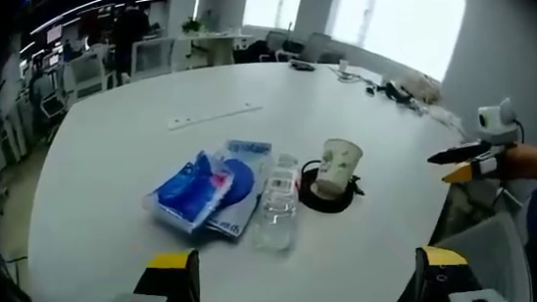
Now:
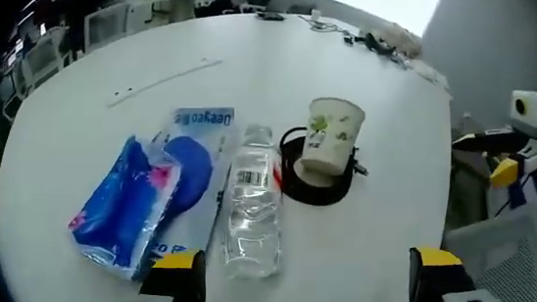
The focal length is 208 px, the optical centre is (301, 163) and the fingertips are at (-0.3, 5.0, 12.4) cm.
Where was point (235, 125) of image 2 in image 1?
[272, 155]
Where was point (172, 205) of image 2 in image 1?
[226, 197]
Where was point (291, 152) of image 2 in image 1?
[309, 177]
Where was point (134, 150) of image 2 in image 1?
[203, 160]
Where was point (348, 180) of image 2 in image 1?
[349, 198]
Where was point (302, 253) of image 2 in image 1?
[310, 239]
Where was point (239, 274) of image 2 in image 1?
[264, 245]
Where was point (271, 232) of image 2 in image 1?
[289, 223]
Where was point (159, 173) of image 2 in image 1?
[217, 178]
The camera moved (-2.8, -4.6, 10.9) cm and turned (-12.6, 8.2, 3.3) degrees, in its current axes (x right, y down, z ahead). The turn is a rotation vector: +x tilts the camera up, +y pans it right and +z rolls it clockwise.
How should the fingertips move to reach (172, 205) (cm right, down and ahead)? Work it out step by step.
Same point in image 1: (226, 197)
Lens distortion: too large to triangulate
Depth ≈ 17.5 cm
Right of the camera ≈ -12.8 cm
Down from the camera ≈ 4.1 cm
From the fingertips = (right, down, depth) - fingertips = (-12.8, 4.1, 17.5) - (-0.3, 5.0, 12.4) = (-12.5, -0.9, 5.1) cm
If I closed now, would that point be between the fingertips? no
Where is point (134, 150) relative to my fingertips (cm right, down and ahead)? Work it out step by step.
Same point in image 1: (203, 160)
Lens distortion: too large to triangulate
Depth ≈ 16.0 cm
Right of the camera ≈ -16.9 cm
Down from the camera ≈ -1.4 cm
From the fingertips = (right, down, depth) - fingertips = (-16.9, -1.4, 16.0) - (-0.3, 5.0, 12.4) = (-16.6, -6.4, 3.6) cm
If I closed now, would that point be between the fingertips? no
